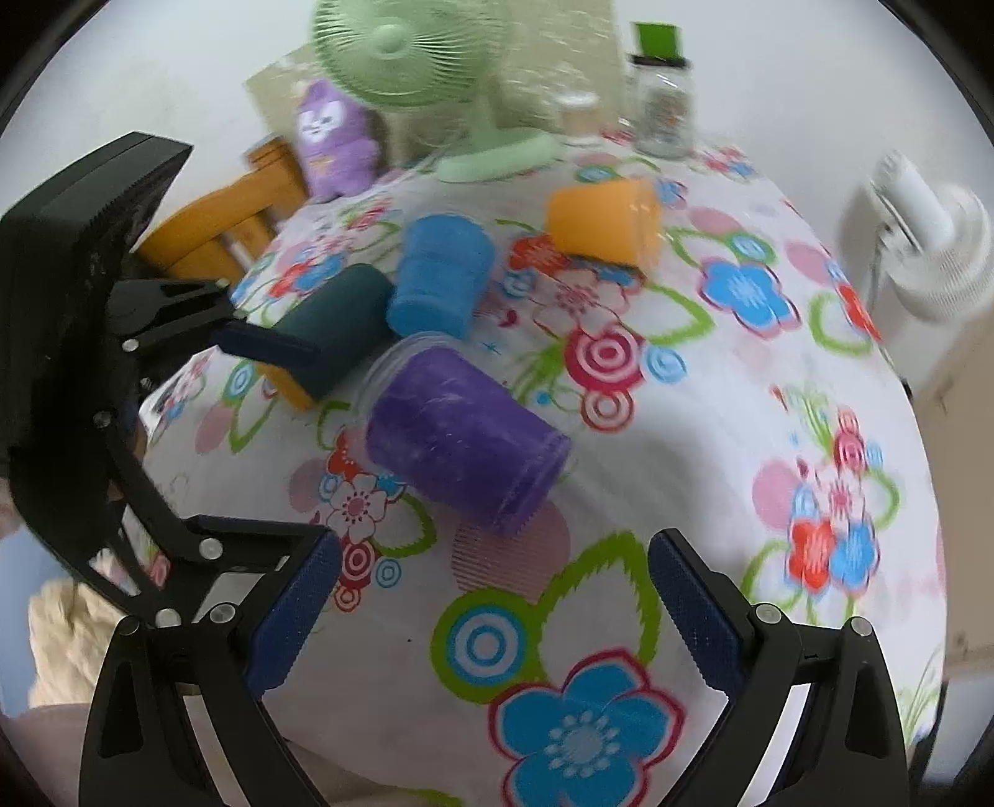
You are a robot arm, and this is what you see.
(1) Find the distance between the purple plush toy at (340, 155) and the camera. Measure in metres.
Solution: The depth is 0.425 metres.
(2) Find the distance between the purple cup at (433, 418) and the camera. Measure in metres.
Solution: The depth is 0.144 metres.
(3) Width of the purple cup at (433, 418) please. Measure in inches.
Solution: Close to 2.2 inches.
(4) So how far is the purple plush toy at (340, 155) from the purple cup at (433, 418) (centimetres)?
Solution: They're about 52.5 centimetres apart.
